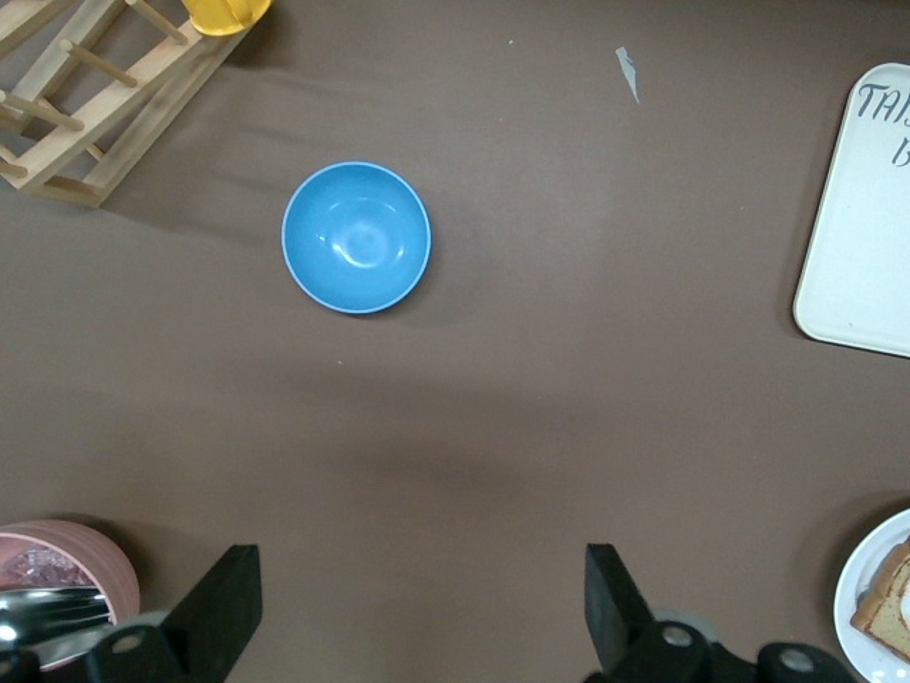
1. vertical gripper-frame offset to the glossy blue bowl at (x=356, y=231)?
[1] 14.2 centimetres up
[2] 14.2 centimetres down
1
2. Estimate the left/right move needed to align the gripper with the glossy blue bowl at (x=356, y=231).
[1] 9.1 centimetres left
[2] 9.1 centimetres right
1
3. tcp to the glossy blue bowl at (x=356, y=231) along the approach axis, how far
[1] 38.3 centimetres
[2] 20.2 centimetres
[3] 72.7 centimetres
1
